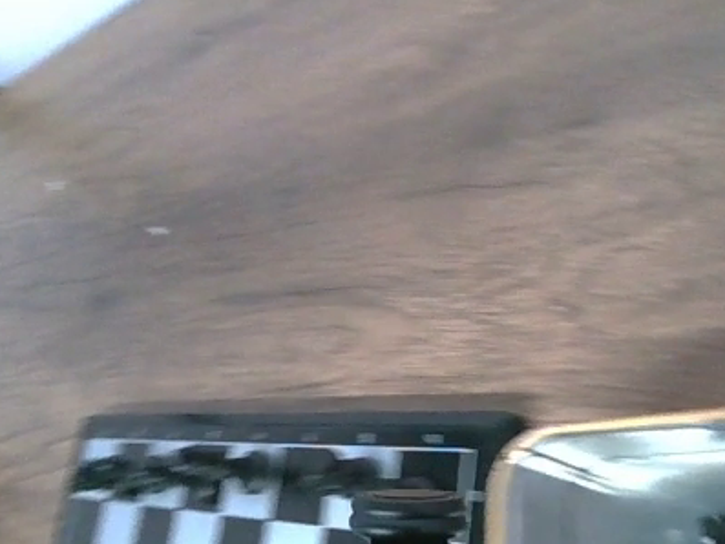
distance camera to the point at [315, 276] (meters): 0.36
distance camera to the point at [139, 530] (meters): 0.35
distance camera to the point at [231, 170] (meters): 0.45
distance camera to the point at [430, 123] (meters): 0.35
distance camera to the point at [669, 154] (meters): 0.26
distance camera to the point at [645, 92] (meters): 0.28
